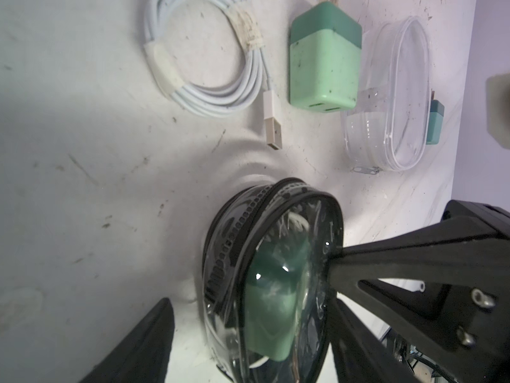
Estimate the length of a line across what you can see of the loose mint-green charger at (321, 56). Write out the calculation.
Actual size: about 4.3 cm
Edge pixels: (289, 56), (360, 56)
Size in the image = 360 - 289 = 71 px
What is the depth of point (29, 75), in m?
0.065
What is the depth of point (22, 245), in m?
0.068
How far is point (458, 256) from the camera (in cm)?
9.9
